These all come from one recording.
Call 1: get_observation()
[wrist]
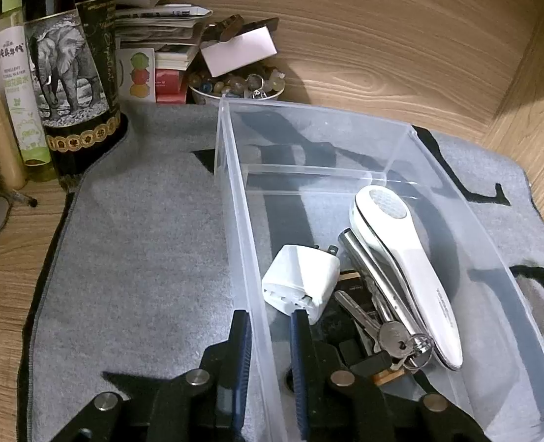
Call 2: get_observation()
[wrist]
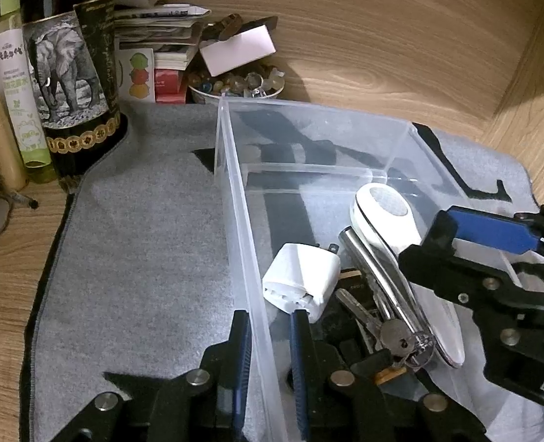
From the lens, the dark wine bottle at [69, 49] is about 14.0 cm away.
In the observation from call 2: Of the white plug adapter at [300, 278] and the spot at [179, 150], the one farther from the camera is the spot at [179, 150].
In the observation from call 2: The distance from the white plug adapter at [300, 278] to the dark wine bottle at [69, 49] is 20.6 cm.
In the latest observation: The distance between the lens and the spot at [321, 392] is 7.1 cm.
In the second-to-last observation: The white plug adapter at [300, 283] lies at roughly 15.6 cm from the camera.
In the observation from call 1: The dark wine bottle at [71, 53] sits 14.3 cm from the camera.
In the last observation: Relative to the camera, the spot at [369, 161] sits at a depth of 26.0 cm.
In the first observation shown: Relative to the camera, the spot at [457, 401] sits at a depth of 15.0 cm.
